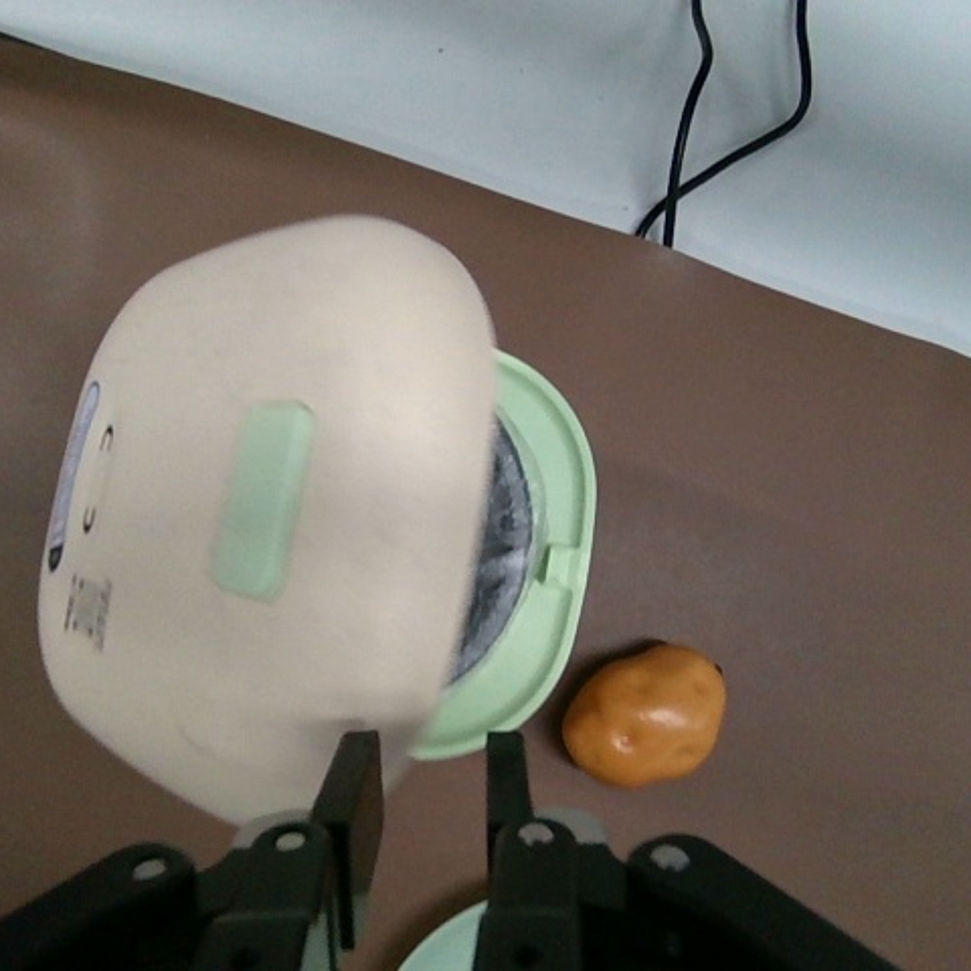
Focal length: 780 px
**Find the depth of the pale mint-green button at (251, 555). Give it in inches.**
About 6.4 inches

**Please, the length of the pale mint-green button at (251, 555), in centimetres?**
About 4.1 centimetres

